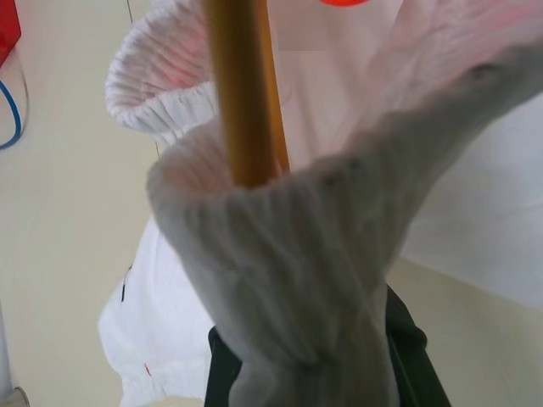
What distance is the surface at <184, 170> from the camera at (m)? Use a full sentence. The camera sees the surface at <184, 170> at a depth of 0.08 meters.
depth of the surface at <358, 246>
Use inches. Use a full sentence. The depth of the surface at <358, 246> is 3 inches.
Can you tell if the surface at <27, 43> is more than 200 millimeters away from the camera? Yep.
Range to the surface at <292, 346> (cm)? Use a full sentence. The depth of the surface at <292, 346> is 6 centimeters.
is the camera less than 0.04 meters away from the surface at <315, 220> Nope.
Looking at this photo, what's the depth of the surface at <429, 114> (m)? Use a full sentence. Measured from the camera, the surface at <429, 114> is 0.10 meters away.
